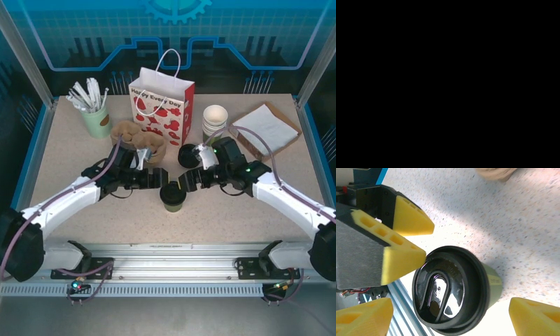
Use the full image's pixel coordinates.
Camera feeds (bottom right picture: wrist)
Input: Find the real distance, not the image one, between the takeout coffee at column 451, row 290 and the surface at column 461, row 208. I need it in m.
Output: 0.204 metres
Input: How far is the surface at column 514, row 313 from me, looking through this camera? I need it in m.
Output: 0.087 metres
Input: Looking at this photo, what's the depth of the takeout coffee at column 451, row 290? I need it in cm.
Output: 11.9 centimetres
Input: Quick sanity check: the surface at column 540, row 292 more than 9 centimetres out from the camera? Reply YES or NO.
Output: YES
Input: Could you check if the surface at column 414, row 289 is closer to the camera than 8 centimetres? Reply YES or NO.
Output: NO
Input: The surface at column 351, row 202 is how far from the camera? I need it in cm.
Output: 12.7 centimetres
